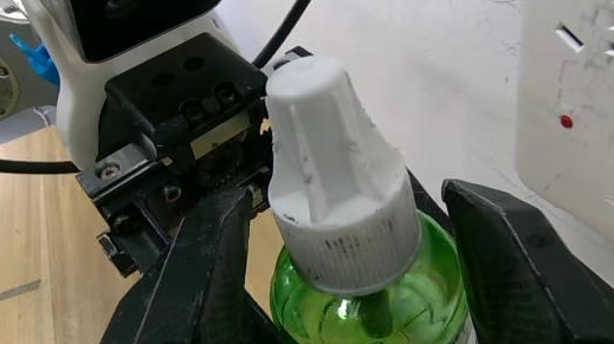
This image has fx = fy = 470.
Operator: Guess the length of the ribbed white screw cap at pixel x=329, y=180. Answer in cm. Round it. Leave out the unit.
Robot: 5
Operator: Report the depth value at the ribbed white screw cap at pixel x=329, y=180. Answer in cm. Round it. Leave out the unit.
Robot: 9
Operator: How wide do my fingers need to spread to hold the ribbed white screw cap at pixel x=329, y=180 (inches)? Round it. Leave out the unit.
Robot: 1
